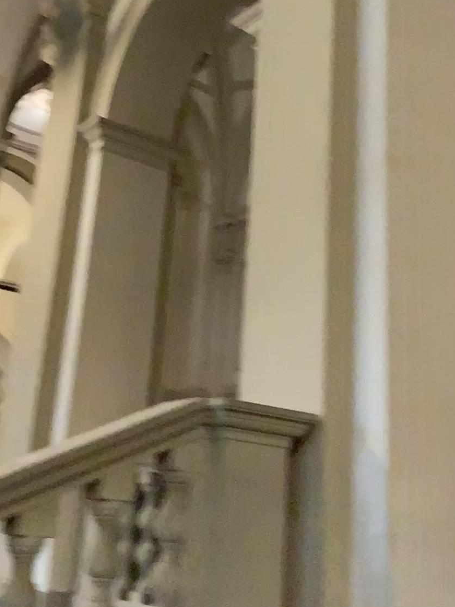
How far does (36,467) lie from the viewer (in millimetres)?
2808

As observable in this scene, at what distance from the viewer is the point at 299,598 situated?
3281 mm

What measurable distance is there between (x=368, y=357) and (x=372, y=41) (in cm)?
141

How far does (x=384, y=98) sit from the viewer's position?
3.73 metres

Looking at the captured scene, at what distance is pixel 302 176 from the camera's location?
377 centimetres

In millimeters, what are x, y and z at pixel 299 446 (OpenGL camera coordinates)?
(270, -539, -3388)

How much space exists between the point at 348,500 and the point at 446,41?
2154mm

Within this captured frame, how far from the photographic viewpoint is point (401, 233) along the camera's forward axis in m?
3.66

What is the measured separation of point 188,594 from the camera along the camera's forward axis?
3.09 meters

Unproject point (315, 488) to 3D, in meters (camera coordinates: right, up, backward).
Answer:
(0.33, -0.69, -3.39)

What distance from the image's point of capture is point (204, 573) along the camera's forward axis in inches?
123

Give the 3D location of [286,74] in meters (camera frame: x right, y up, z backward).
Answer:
(0.28, 1.08, -4.05)

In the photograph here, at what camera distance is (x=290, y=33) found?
4092 millimetres

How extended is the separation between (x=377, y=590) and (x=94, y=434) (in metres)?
1.17

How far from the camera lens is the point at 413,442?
347 cm
